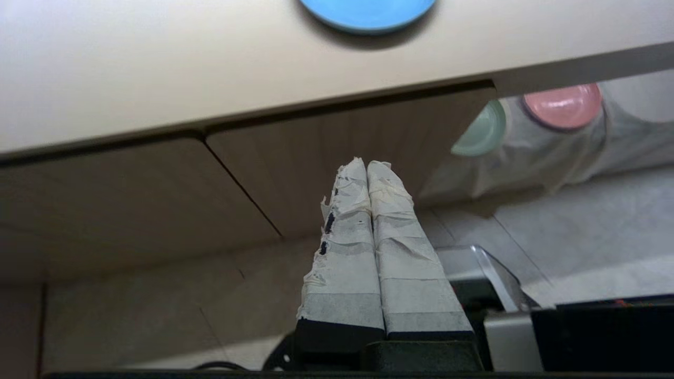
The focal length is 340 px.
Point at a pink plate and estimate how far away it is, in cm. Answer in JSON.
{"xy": [565, 108], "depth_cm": 86.7}
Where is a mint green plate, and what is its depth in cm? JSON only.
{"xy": [481, 140], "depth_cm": 84.1}
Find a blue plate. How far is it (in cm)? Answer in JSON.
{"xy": [370, 17], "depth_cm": 43.0}
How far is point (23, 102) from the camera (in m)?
0.41
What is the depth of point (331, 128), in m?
0.47
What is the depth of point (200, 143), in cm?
43.6
